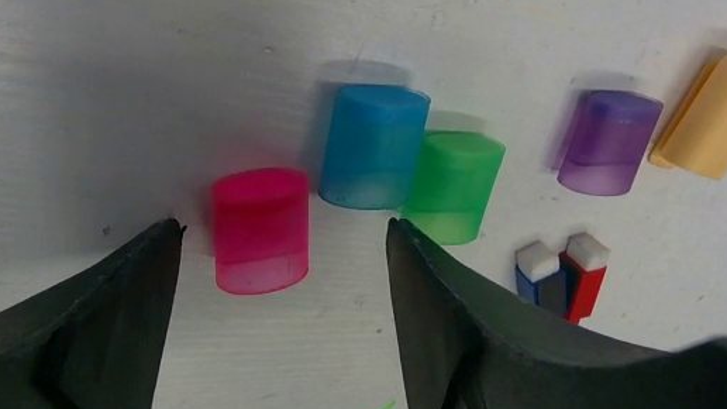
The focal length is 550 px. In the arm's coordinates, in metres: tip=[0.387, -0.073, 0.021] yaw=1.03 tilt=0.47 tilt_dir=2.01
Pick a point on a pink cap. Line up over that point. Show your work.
Pink cap: at (258, 206)
Going straight down, the gripper lands at: (285, 227)
Offset right in the image: about -0.007 m
Offset up in the image: about 0.008 m
Image right, in the arm's axes = (cos(yaw), sin(yaw)) = (cos(1.03), sin(1.03)) = (0.515, 0.857)
Image up, in the arm's axes = (-sin(yaw), cos(yaw)) = (-0.857, 0.515)
Move = offset right * image right + offset up * image up = -0.007 * (0.515, 0.857) + 0.008 * (-0.857, 0.515) = (-0.010, -0.002) m
Goal = tip + move = (0.387, -0.073) + (-0.010, -0.002) = (0.377, -0.075) m
Distance to move = sqrt((-0.010)^2 + (-0.002)^2) = 0.010 m
Lined up before the move (within 0.02 m)? 0.010 < 0.02, so yes
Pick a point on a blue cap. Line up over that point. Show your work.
Blue cap: at (374, 143)
Going straight down, the gripper lands at: (285, 227)
Offset right in the image: about 0.023 m
Offset up in the image: about 0.024 m
Image right, in the arm's axes = (cos(yaw), sin(yaw)) = (cos(1.03), sin(1.03)) = (0.515, 0.857)
Image up, in the arm's axes = (-sin(yaw), cos(yaw)) = (-0.857, 0.515)
Move = offset right * image right + offset up * image up = 0.023 * (0.515, 0.857) + 0.024 * (-0.857, 0.515) = (-0.009, 0.032) m
Goal = tip + move = (0.387, -0.073) + (-0.009, 0.032) = (0.378, -0.041) m
Distance to move = sqrt((-0.009)^2 + 0.032^2) = 0.033 m
Lined up before the move (within 0.02 m)? 0.033 >= 0.02, so no
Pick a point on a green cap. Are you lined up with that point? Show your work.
Green cap: at (458, 164)
Going straight down, the gripper lands at: (285, 227)
Offset right in the image: about 0.049 m
Offset up in the image: about 0.013 m
Image right, in the arm's axes = (cos(yaw), sin(yaw)) = (cos(1.03), sin(1.03)) = (0.515, 0.857)
Image up, in the arm's axes = (-sin(yaw), cos(yaw)) = (-0.857, 0.515)
Move = offset right * image right + offset up * image up = 0.049 * (0.515, 0.857) + 0.013 * (-0.857, 0.515) = (0.014, 0.049) m
Goal = tip + move = (0.387, -0.073) + (0.014, 0.049) = (0.401, -0.024) m
Distance to move = sqrt(0.014^2 + 0.049^2) = 0.051 m
Lined up (within 0.02 m)? 0.051 >= 0.02, so no
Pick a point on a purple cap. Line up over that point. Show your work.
Purple cap: at (614, 121)
Going straight down, the gripper lands at: (285, 227)
Offset right in the image: about 0.100 m
Offset up in the image: about 0.019 m
Image right, in the arm's axes = (cos(yaw), sin(yaw)) = (cos(1.03), sin(1.03)) = (0.515, 0.857)
Image up, in the arm's axes = (-sin(yaw), cos(yaw)) = (-0.857, 0.515)
Move = offset right * image right + offset up * image up = 0.100 * (0.515, 0.857) + 0.019 * (-0.857, 0.515) = (0.035, 0.095) m
Goal = tip + move = (0.387, -0.073) + (0.035, 0.095) = (0.422, 0.022) m
Distance to move = sqrt(0.035^2 + 0.095^2) = 0.101 m
Lined up before the move (within 0.02 m)? 0.101 >= 0.02, so no
